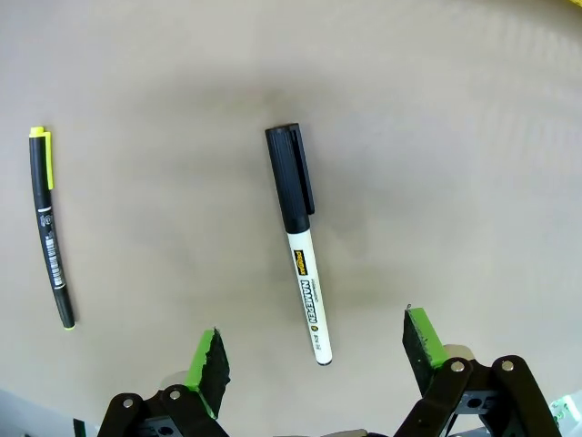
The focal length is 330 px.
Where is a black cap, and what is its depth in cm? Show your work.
Pixel: (284, 138)
Edges: (281, 125), (302, 232)
Size in the image = √((302 − 281)² + (232 − 125)²) = 109 px
Real size ≈ 5.2 cm
Depth = focal length × real size / size in the image = 330 × 5.2 / 109 = 15.7 cm
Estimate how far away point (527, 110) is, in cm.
14.7
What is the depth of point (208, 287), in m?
0.180
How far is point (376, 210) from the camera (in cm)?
16.6
